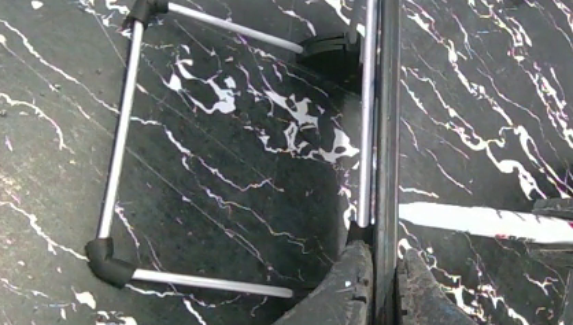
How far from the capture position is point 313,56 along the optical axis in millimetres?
389

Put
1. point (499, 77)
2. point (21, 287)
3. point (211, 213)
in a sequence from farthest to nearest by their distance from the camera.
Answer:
point (499, 77), point (211, 213), point (21, 287)

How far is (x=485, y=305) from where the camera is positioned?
1.353ft

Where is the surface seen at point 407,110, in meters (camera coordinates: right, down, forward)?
(0.091, -0.039, 0.435)

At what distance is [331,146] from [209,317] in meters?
0.14

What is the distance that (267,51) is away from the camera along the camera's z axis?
1.259 feet

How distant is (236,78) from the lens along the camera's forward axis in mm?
365

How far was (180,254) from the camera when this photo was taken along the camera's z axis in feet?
1.02

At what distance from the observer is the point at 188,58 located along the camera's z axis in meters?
0.35

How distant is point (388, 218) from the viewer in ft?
0.45

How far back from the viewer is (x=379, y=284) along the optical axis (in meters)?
0.13

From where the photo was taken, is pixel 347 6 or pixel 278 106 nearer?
pixel 278 106

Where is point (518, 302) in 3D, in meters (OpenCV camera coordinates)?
(0.180, 0.109, 0.434)

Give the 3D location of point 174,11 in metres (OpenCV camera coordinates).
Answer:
(-0.061, -0.086, 0.357)

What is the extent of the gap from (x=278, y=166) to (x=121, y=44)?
4.22 inches

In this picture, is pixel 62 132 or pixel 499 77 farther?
pixel 499 77

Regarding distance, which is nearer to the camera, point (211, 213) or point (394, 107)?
point (394, 107)

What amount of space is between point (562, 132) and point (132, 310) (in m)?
0.44

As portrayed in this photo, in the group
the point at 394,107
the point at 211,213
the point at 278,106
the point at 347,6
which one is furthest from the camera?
the point at 347,6

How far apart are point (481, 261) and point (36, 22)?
32.0 centimetres

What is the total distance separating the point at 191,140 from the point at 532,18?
415mm

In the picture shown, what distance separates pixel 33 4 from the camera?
317 millimetres

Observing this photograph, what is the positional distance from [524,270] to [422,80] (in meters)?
0.17
